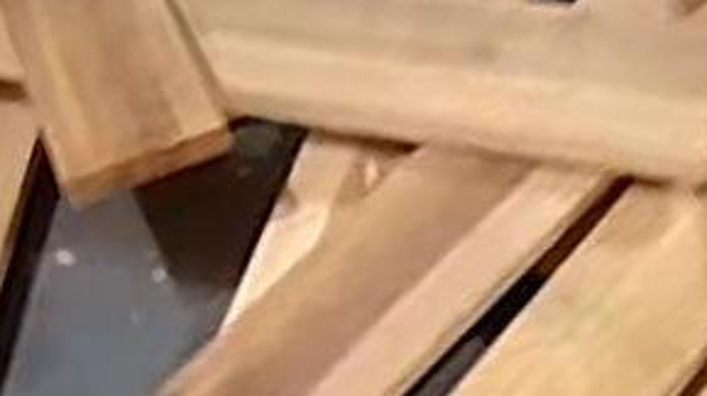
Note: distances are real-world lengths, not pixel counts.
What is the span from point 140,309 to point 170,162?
0.363 ft

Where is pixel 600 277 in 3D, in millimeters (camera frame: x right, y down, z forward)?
(88, 28, 598)

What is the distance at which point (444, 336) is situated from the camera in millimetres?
578

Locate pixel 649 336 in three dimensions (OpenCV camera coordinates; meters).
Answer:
(0.103, 0.048, 0.581)

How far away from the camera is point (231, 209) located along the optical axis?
67.2 centimetres

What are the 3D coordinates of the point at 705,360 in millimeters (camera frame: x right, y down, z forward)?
(121, 56, 577)

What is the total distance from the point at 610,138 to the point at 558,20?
50 mm

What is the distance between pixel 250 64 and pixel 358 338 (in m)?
0.115

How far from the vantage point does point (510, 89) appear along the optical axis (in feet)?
1.977

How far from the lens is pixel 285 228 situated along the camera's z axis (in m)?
0.613

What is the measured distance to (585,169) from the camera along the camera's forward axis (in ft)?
1.969

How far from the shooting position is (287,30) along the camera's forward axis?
2.040 ft

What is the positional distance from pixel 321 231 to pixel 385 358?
2.40 inches

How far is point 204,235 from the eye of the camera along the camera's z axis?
66.8 centimetres

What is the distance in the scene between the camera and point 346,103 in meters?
0.609

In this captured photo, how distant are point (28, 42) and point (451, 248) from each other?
0.172m

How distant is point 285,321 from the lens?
22.71 inches

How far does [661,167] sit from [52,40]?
0.224m
